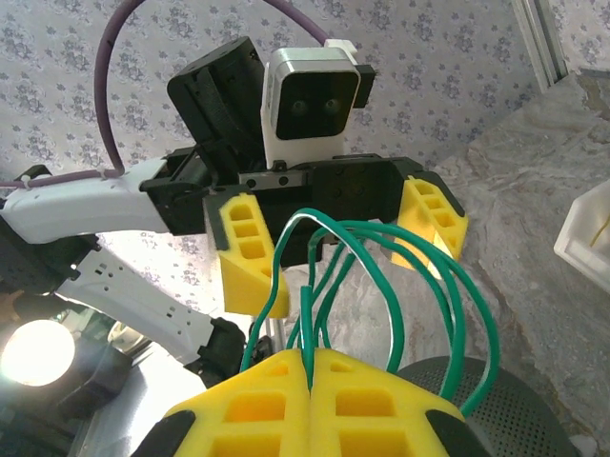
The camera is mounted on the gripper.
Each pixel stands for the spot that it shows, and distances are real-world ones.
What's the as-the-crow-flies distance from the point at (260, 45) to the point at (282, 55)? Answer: 21.1 in
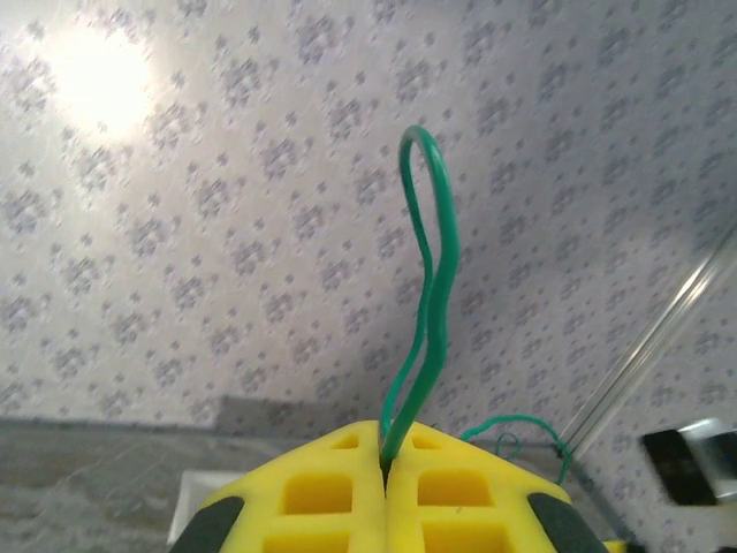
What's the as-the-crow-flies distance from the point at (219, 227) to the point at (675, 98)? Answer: 25.2 in
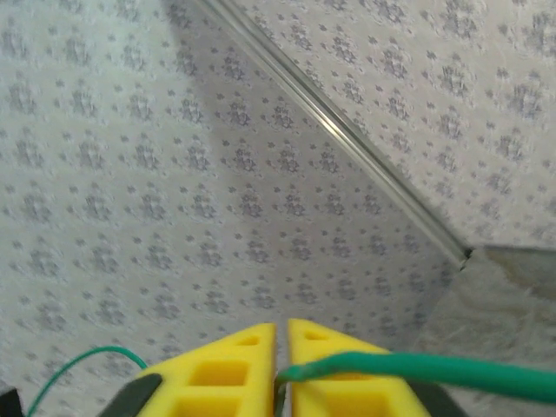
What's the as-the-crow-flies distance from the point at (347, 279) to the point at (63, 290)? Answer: 20.0 in
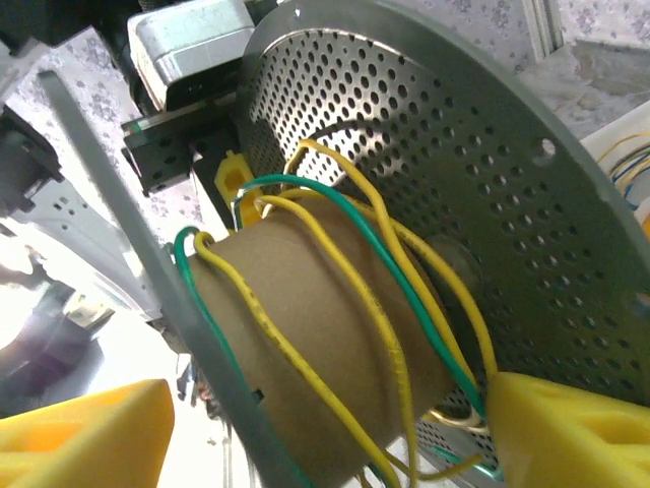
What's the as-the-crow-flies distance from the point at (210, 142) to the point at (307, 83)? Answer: 3.8 in
